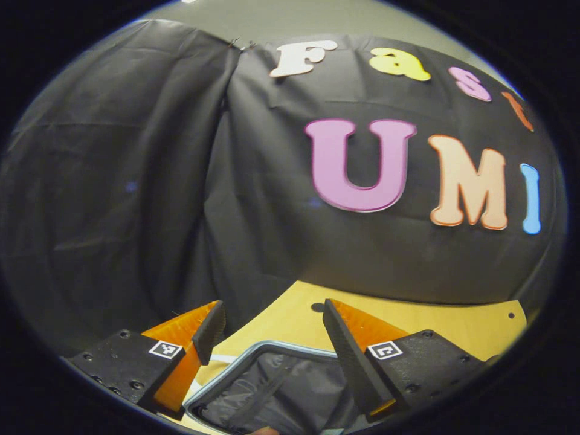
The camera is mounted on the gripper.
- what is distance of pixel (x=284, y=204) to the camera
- About 644 millimeters.
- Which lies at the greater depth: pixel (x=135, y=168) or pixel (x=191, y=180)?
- The more distant is pixel (x=191, y=180).
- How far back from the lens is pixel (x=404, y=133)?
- The depth is 417 millimeters.
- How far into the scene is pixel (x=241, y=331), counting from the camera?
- Roughly 382 millimeters from the viewpoint.
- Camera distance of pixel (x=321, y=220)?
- 599 millimeters from the camera.
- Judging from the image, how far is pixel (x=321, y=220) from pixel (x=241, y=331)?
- I'd say 428 millimeters.
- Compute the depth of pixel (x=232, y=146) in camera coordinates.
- Close to 683 millimeters.
